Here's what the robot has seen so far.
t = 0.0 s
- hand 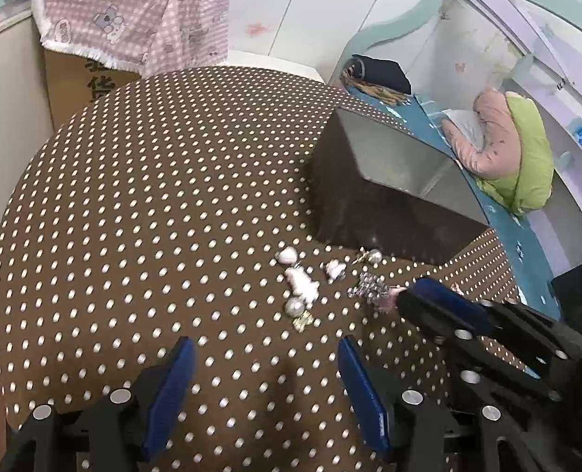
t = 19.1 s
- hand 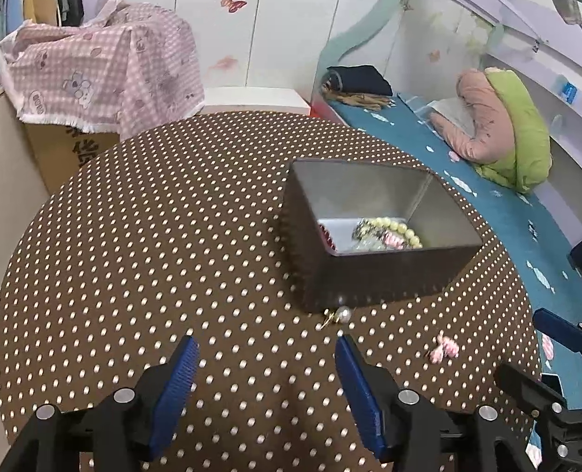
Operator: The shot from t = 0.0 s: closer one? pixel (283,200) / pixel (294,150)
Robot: Pixel (283,200)
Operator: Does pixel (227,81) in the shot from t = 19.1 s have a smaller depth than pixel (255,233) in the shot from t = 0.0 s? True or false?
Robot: False
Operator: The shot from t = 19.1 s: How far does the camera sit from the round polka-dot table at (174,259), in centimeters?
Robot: 21.4 cm
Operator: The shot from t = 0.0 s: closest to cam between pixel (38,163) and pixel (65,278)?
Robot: Pixel (65,278)
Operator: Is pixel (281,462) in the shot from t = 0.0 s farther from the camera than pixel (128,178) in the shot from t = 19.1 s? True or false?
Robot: False
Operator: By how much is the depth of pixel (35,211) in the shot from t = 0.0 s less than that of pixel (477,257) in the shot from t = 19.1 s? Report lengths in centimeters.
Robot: 14.1 cm
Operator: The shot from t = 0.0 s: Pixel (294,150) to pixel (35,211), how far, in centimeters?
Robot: 23.8 cm
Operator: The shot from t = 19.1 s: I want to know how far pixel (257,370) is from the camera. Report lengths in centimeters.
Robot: 16.7 cm
